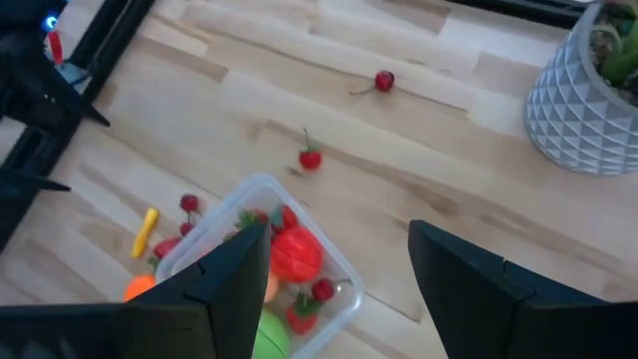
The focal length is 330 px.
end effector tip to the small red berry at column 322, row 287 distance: 25 cm
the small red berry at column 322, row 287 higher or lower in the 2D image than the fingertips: lower
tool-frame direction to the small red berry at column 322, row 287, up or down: down
